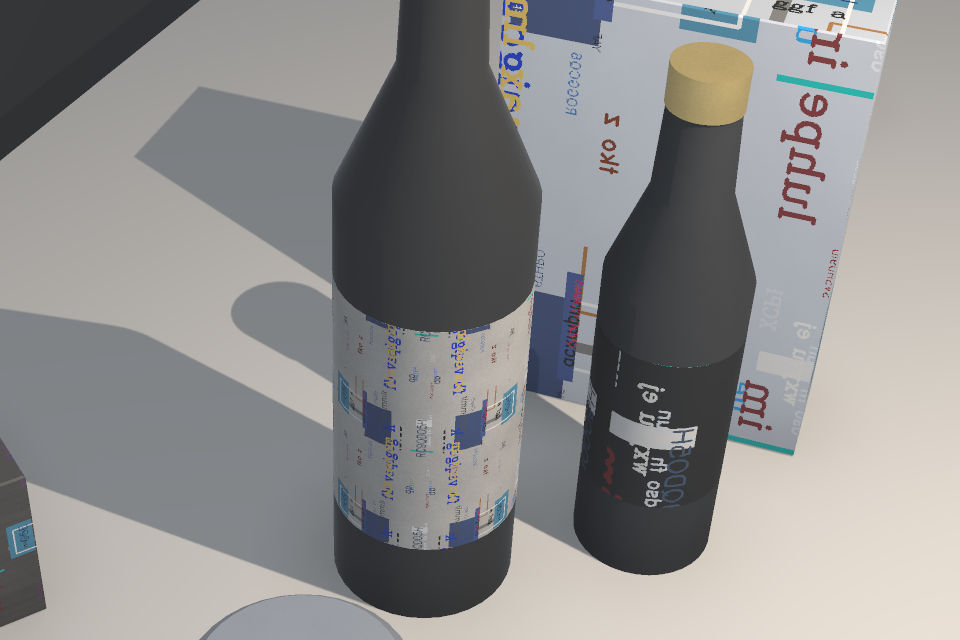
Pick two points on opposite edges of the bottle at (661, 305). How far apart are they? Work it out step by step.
Physical size ≈ 5.8 cm
Opposite edges: (599, 295), (749, 320)
Apparent size = √((749 - 599)² + (320 - 295)²) = 152 px
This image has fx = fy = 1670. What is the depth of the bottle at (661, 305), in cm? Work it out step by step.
Distance from the camera = focal length · physical size / apparent size = 1670 · 5.8 / 152 = 63.7 cm
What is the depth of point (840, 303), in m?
0.872
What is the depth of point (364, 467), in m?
0.646
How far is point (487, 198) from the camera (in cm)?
57.3
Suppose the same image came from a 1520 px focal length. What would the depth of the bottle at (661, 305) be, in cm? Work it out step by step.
Distance from the camera = focal length · physical size / apparent size = 1520 · 5.8 / 152 = 58.0 cm
